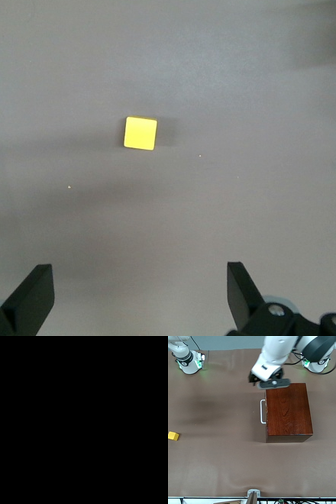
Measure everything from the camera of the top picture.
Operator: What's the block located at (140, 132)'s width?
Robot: Just about 2.0 inches.
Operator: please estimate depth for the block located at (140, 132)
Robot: I'd say 18.8 inches.
